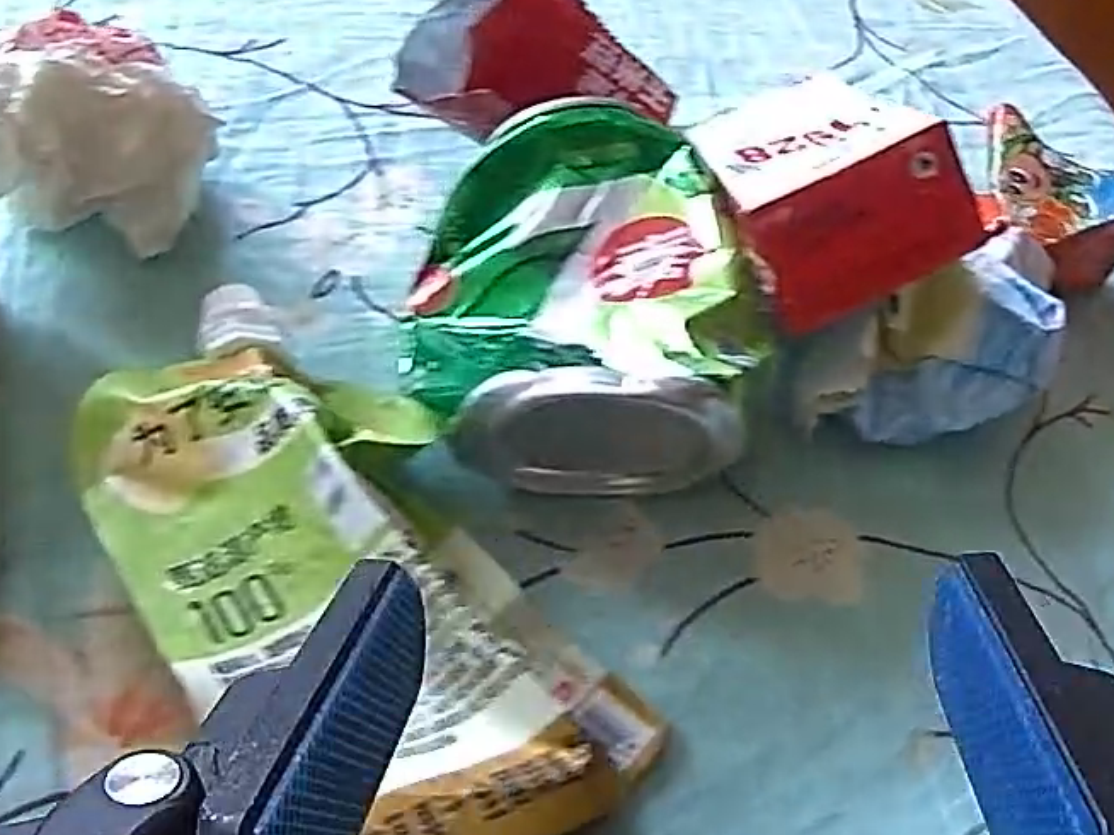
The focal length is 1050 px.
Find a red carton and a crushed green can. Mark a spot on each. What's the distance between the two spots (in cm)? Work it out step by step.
Red carton: at (847, 195), depth ≈ 20.4 cm
Crushed green can: at (600, 297), depth ≈ 21.3 cm
Offset across the image ≈ 5.3 cm
Depth offset = 21.3 - 20.4 = 0.9 cm
Straight-line distance = sqrt(offset across the image^2 + depth offset^2) = sqrt(5.3^2 + 0.9^2) = 5.4 cm
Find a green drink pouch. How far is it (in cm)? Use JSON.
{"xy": [310, 535], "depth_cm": 16.3}
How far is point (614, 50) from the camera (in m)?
0.25
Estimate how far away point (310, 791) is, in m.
0.08
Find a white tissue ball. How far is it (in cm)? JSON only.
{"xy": [89, 135], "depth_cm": 19.8}
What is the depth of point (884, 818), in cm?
17.4
